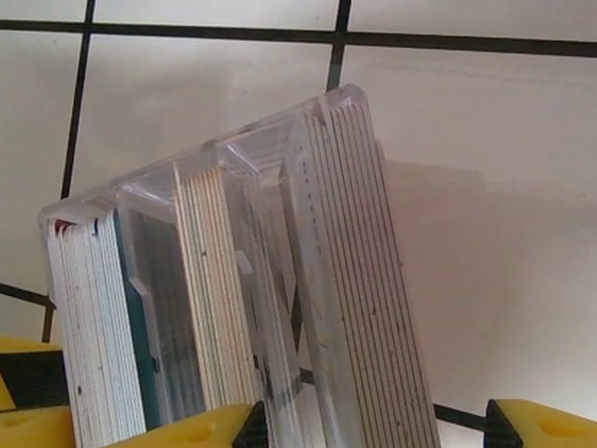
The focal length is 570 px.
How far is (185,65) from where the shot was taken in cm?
19.3

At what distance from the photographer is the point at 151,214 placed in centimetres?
13.5

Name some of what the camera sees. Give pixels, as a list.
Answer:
- clear plastic box (262, 179)

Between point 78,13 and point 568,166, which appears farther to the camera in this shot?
point 78,13

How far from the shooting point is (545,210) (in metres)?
0.140

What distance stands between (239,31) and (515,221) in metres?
0.104

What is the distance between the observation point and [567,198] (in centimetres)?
13.8

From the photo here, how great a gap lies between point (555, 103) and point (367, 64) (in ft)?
0.176

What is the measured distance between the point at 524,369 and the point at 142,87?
15.1 centimetres

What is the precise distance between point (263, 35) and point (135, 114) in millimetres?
55

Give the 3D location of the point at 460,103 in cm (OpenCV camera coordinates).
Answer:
(4.4, -3.3, 15.1)

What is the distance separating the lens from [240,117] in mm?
182

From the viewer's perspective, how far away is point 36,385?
0.177 meters

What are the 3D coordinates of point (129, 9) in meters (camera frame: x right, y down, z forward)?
(-0.058, -0.074, 0.204)

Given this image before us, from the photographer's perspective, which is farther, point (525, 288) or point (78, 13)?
point (78, 13)

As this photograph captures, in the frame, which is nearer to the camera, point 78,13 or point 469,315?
point 469,315

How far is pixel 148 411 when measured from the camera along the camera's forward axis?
127mm

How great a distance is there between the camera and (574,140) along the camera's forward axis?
0.450ft
